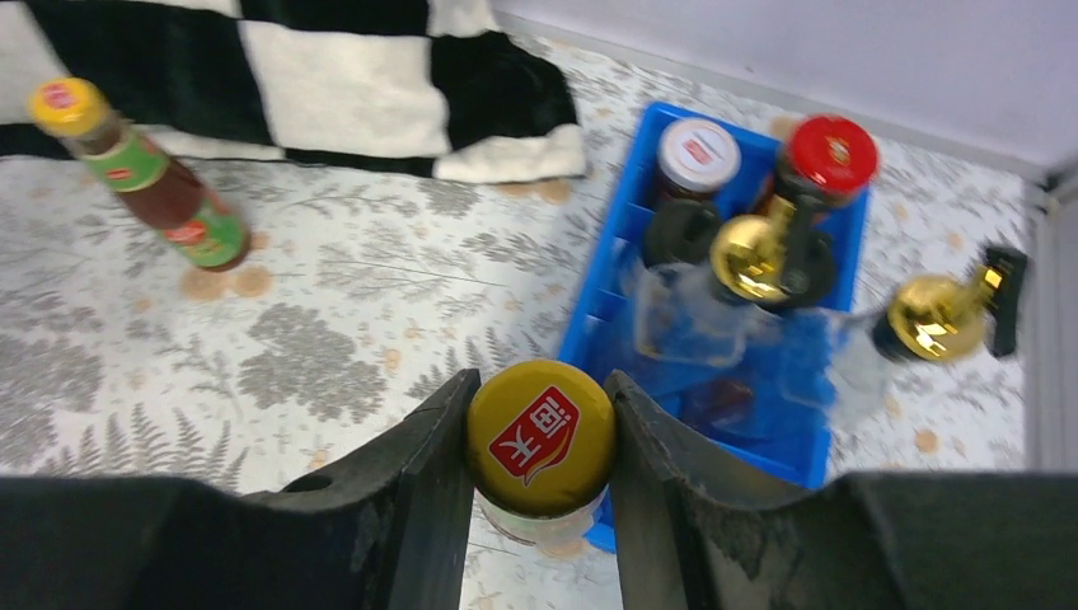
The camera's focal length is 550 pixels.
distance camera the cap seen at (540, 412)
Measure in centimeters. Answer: About 11.3 centimeters.
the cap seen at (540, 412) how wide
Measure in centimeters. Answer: Maybe 3.0 centimeters.
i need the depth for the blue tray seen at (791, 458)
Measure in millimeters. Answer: I'd say 384 millimeters.
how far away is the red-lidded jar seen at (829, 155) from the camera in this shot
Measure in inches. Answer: 15.3 inches, roughly.
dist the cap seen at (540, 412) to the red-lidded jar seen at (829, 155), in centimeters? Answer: roughly 36.6 centimeters
